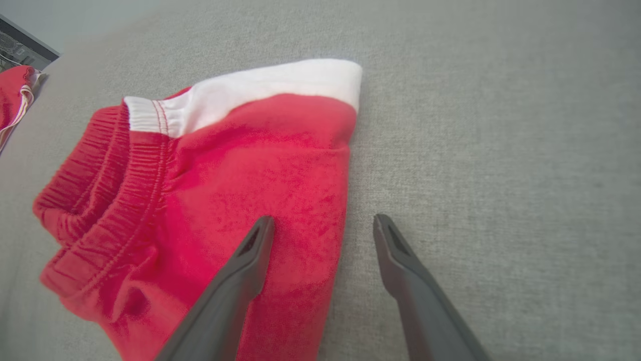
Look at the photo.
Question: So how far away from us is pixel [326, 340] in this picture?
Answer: Depth: 11.1 cm.

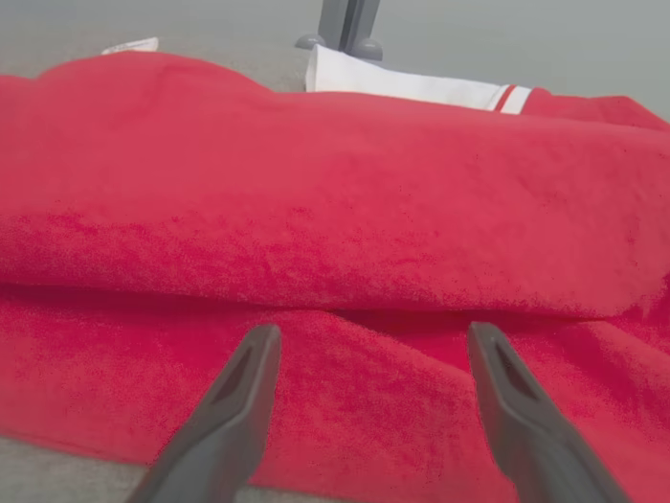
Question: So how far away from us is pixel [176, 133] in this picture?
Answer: Depth: 15.8 cm.

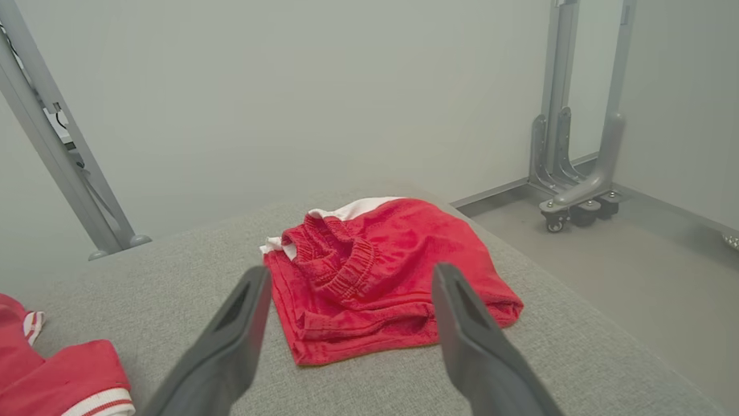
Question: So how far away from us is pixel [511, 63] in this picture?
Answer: Depth: 91.6 cm.

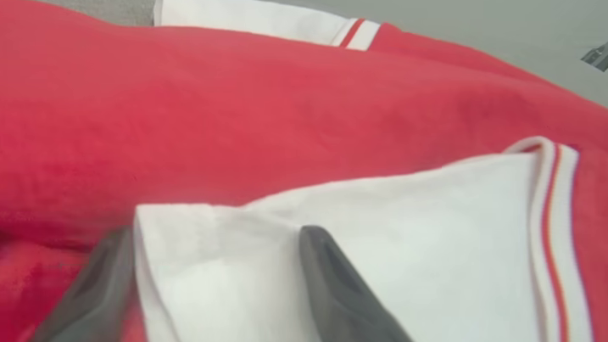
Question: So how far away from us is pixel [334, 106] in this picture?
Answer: Depth: 13.1 cm.

